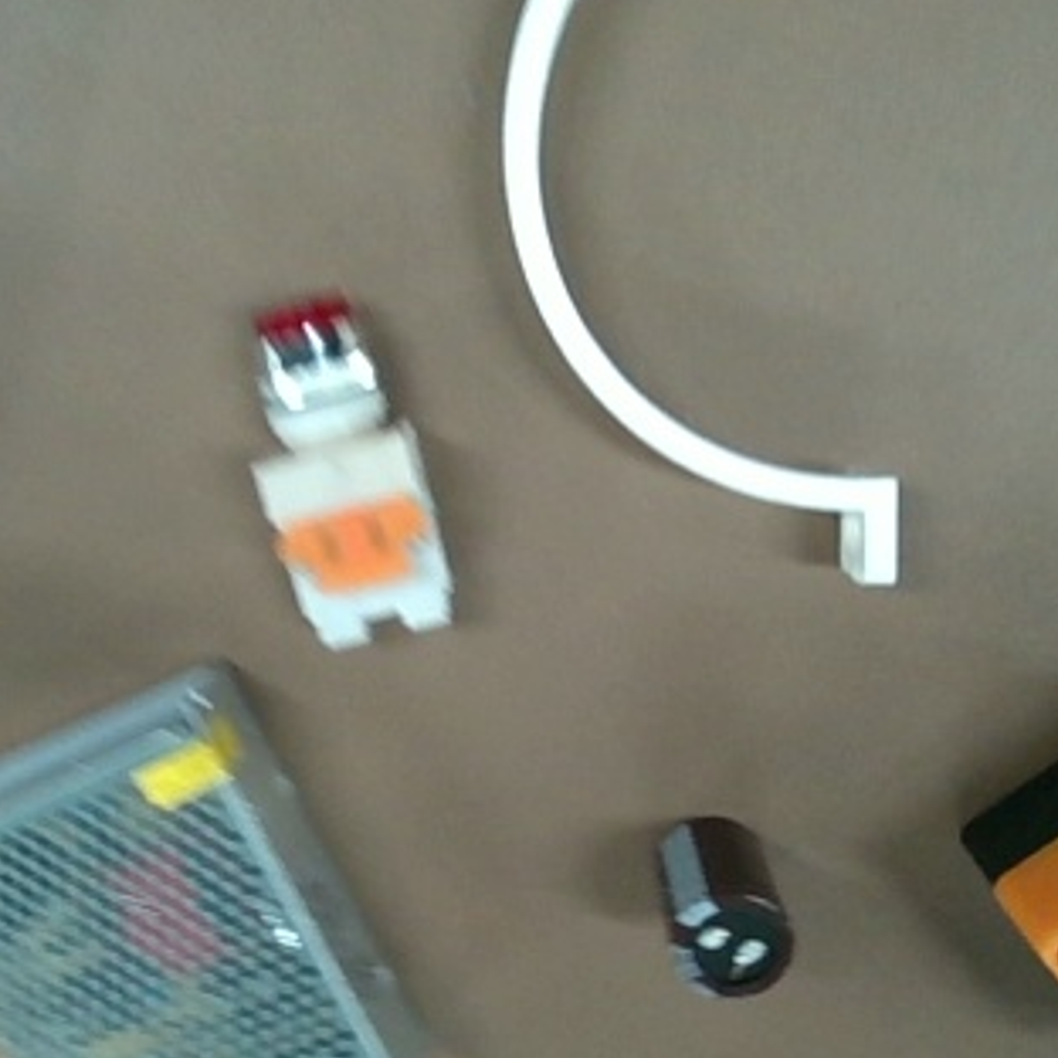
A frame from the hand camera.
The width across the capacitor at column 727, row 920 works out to 2.8 cm.
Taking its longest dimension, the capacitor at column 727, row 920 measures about 5.0 cm.
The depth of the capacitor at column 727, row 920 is 31.5 cm.
